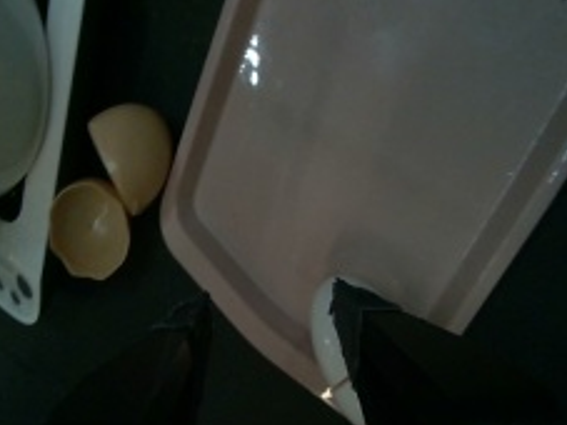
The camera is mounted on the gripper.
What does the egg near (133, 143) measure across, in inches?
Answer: 1.3 inches or so.
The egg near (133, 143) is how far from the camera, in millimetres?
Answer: Somewhere near 184 millimetres.
